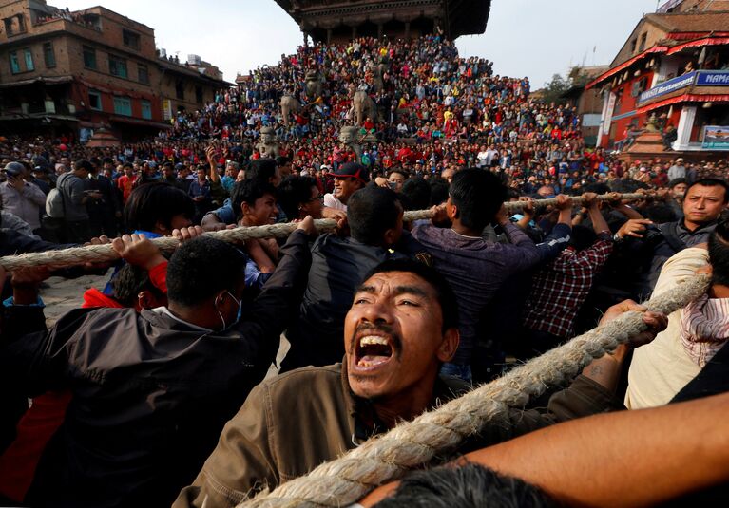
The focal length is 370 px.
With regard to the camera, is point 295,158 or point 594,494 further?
point 295,158

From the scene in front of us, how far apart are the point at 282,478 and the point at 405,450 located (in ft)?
1.61

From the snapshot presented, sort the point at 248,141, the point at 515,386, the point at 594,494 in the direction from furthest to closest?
the point at 248,141, the point at 515,386, the point at 594,494

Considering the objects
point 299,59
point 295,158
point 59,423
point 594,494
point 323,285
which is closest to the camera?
point 594,494

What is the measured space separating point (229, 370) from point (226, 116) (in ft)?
86.6

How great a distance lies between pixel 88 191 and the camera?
22.5 feet

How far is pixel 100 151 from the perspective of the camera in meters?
21.1

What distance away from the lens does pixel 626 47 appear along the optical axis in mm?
32656

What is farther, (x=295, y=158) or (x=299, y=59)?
(x=299, y=59)

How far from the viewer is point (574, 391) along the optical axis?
1337mm

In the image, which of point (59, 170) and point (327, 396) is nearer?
point (327, 396)

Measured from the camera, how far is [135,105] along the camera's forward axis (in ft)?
108

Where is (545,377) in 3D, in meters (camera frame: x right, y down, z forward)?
(0.60, 0.41, 1.22)

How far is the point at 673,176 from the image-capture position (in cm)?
1317

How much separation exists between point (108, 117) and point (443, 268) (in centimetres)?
3722

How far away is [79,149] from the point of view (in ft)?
79.5

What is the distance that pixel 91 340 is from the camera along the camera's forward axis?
55.7 inches

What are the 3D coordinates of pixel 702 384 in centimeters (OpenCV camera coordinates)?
(100, 38, 108)

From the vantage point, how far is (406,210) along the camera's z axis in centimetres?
406

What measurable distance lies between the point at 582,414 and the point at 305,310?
1570 millimetres

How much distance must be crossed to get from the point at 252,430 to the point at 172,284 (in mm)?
751

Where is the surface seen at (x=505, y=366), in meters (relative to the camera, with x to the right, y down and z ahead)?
(1.10, 0.88, 2.85)

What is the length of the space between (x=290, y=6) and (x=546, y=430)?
129ft
